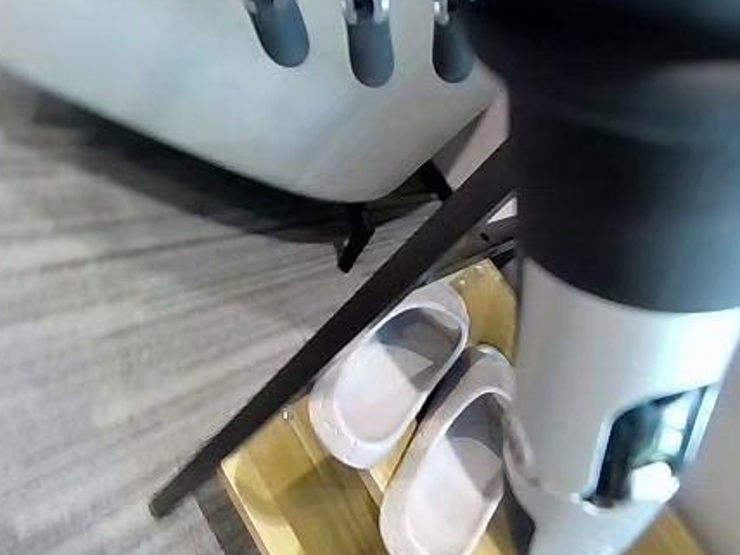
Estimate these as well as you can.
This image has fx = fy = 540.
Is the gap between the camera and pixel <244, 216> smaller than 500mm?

no

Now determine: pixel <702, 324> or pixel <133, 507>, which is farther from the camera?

pixel <133, 507>

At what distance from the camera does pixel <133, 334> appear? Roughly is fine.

~695mm

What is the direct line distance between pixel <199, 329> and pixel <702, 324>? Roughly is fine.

~728mm

